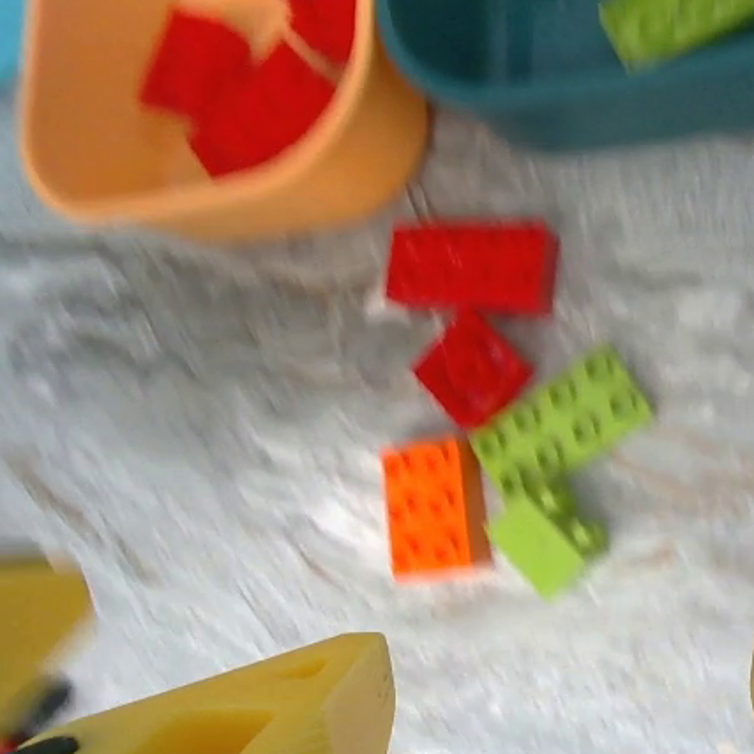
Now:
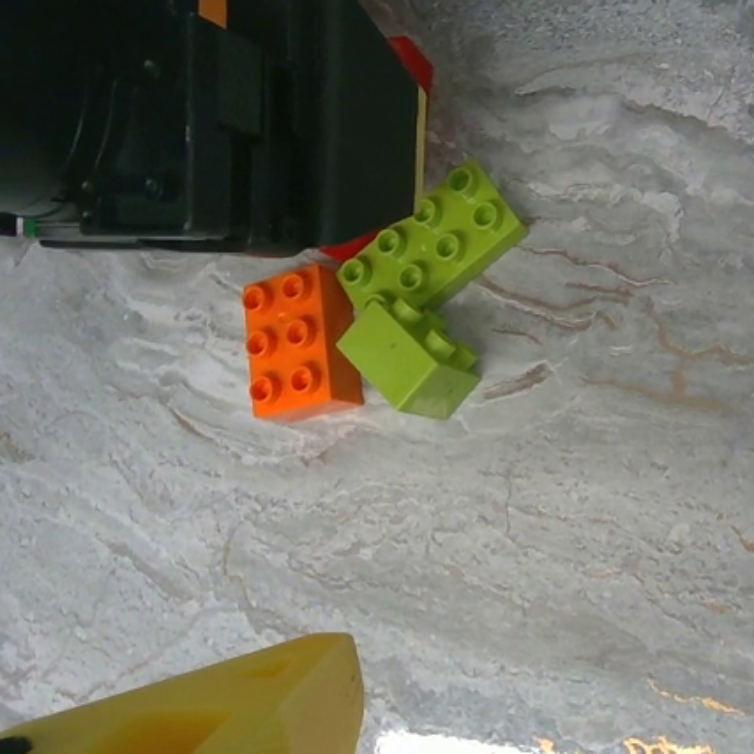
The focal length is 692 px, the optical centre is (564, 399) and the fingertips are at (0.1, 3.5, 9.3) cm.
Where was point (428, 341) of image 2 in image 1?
[572, 534]
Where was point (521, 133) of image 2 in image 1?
[651, 317]
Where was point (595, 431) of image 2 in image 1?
[722, 613]
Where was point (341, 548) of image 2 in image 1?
[469, 698]
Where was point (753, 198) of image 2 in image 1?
out of view
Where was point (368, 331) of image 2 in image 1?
[515, 522]
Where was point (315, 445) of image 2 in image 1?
[443, 599]
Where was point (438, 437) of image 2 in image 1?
[567, 603]
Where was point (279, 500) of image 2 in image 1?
[408, 649]
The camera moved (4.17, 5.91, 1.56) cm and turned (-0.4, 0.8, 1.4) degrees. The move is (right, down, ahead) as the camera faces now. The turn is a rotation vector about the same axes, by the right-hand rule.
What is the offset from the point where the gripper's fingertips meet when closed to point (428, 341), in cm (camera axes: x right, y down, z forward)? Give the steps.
In image 1: (572, 534)
Lens distortion: small
Without the rotation = (572, 534) rotated by (0.4, -0.8, -1.4) degrees = (566, 529)
Disparity in y = 529 - 341 = 188 px
Pixels from centre = 529 - 399 = 130 px
Depth = (focal length * move down - pixels from centre * move ahead) / disparity = (692 * 5.91 - 130 * 1.56) / 188 = (4089.72 - 202.8) / 188 = 3886.92 / 188 = 20.7 cm
Right of the camera = (x - centre x) * depth / focal length = (428 - 564) * 20.7 / 692 = -4.1 cm
Down from the camera = (y - centre y) * depth / focal length = (341 - 399) * 20.7 / 692 = -1.7 cm
From the fingertips = (right, down, depth) - fingertips = (-4.1, -1.7, 20.7) - (0.1, 3.5, 9.3) = (-4.2, -5.2, 11.4) cm
Would closing now pinch that exact spot? no
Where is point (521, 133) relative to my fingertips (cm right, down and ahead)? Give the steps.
In image 1: (651, 317)
Lens distortion: small
Without the rotation = (651, 317) rotated by (0.4, -0.8, -1.4) degrees = (639, 310)
Disparity in y = 310 - 133 = 177 px
Pixels from centre = 310 - 399 = -89 px
Depth = (focal length * move down - pixels from centre * move ahead) / disparity = (692 * 5.91 - (-89) * 1.56) / 177 = (4089.72 - (-138.84)) / 177 = 4228.56 / 177 = 23.9 cm
Right of the camera = (x - centre x) * depth / focal length = (521 - 564) * 23.9 / 692 = -1.5 cm
Down from the camera = (y - centre y) * depth / focal length = (133 - 399) * 23.9 / 692 = -9.2 cm
From the fingertips = (right, down, depth) - fingertips = (-1.5, -9.2, 23.9) - (0.1, 3.5, 9.3) = (-1.6, -12.7, 14.6) cm
Would closing now pinch that exact spot? no
